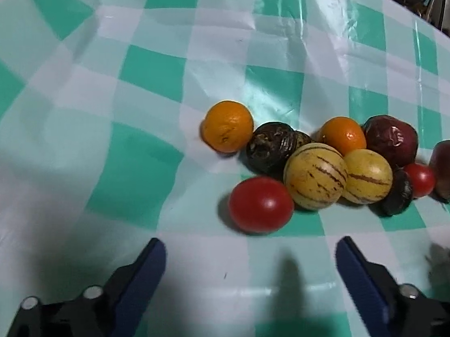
If y coordinates were measured upward from the bottom edge of the photo, which of the tomato located at column 260, row 204 or the dark wrinkled fruit located at column 272, row 144 would have the smaller y? the tomato
Poking the green checked cloth located at column 75, row 78 so it moves toward the image's vertical centre line: right or left side? left
